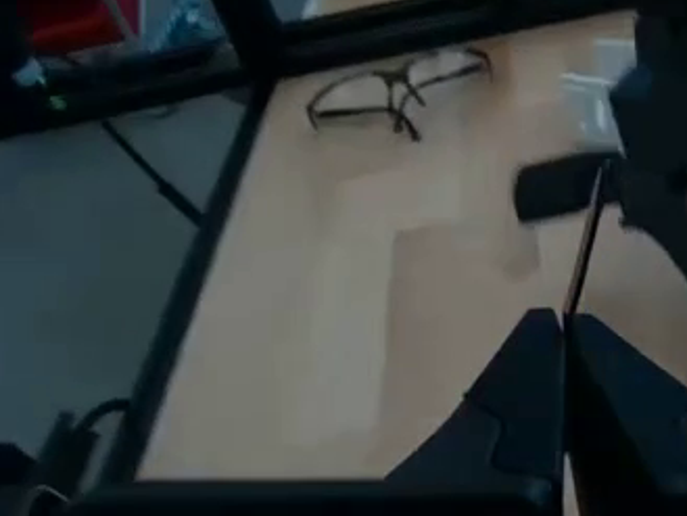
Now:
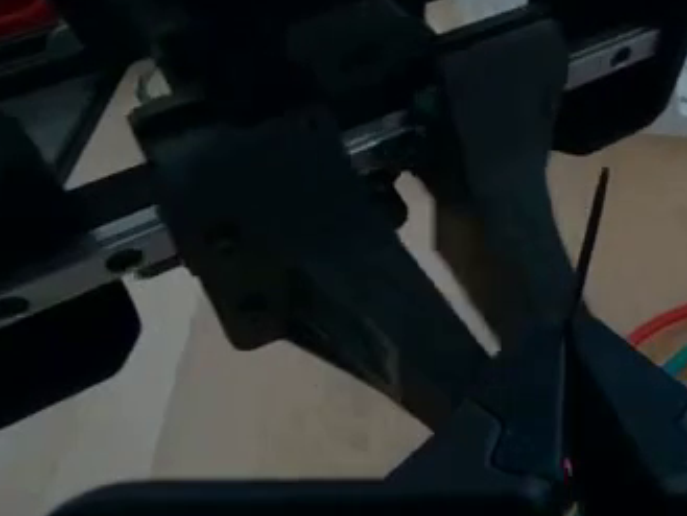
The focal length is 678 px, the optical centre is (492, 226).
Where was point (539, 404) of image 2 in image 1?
on the gripper
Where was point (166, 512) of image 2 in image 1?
on the gripper
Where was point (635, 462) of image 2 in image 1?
on the gripper
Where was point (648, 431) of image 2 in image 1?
on the gripper
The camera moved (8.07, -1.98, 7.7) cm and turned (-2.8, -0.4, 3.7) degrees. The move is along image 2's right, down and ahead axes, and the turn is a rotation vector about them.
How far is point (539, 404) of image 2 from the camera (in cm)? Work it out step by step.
Same point in image 1: it moves with the camera, so can't triangulate
Depth by eye ≈ 7.3 cm
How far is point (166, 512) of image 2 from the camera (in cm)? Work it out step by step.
Same point in image 1: it moves with the camera, so can't triangulate
Depth by eye ≈ 3.5 cm
